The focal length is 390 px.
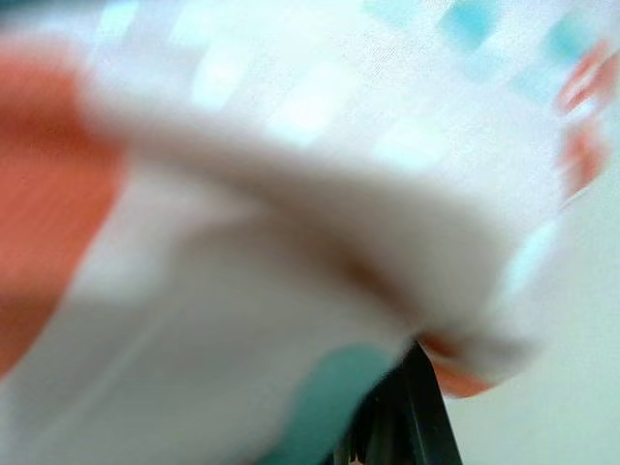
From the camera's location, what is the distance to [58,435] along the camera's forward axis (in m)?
0.082

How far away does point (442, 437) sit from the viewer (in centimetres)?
6.4

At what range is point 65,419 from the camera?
83 mm
